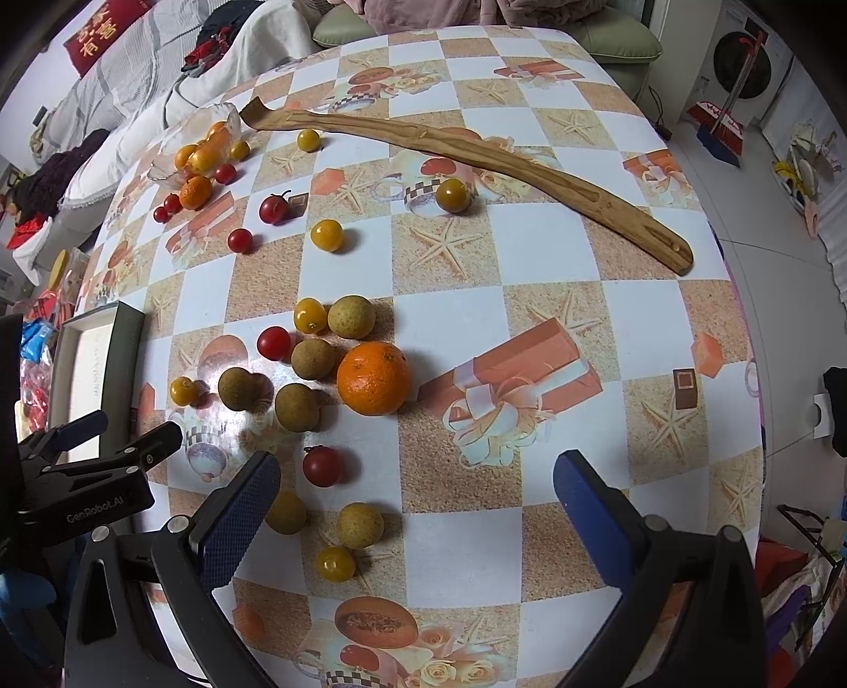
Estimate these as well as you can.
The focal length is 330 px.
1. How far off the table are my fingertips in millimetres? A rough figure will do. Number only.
45
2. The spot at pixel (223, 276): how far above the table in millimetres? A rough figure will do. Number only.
0
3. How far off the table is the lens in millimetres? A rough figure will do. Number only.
178
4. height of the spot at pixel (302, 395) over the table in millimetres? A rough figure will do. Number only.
18
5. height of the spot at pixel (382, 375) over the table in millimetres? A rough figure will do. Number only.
31
